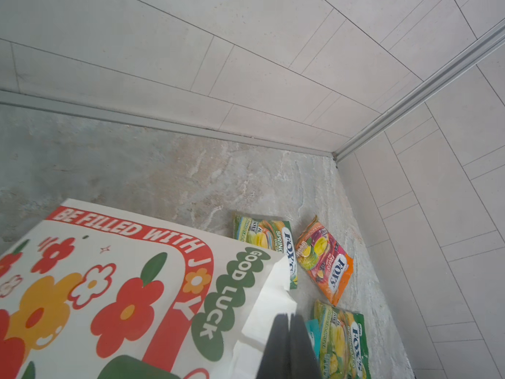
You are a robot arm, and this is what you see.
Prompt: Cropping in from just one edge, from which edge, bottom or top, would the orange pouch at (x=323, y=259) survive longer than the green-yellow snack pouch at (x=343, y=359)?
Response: Bottom

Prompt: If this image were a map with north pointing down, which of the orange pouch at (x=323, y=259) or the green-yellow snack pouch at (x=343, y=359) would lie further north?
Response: The green-yellow snack pouch

